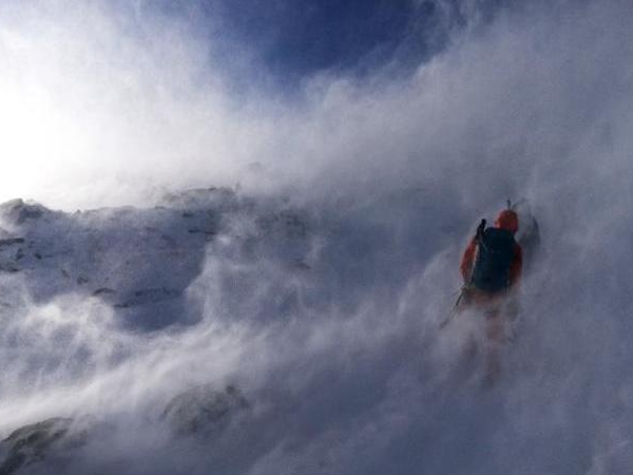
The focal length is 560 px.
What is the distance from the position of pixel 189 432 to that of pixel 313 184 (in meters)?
21.9

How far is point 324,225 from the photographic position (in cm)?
2793

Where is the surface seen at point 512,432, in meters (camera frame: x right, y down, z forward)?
(4.05, 4.04, 11.89)

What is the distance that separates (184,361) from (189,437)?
308cm

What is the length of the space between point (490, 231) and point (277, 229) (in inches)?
530

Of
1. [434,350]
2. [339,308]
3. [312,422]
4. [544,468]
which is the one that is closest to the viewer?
[544,468]

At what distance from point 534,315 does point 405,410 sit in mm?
5252

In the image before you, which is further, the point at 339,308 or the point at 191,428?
the point at 339,308

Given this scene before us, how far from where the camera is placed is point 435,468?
36.3 ft

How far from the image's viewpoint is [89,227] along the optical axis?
23.6 metres

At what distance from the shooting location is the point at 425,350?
15.6 meters

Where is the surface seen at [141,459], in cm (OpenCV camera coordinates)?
(-369, 469, 1164)

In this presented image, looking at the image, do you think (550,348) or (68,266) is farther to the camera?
(68,266)

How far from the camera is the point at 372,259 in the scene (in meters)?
23.7

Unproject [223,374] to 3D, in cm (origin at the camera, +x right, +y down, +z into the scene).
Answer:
(-243, 354, 1442)

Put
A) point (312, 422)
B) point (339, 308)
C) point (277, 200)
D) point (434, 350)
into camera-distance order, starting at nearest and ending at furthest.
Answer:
point (312, 422), point (434, 350), point (339, 308), point (277, 200)

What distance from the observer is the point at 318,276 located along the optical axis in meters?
21.5

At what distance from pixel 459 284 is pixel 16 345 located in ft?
46.1

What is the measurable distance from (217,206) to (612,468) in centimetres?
2169

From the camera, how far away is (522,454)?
11161 millimetres

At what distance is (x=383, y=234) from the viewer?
26.6 meters

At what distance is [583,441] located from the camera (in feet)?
37.6
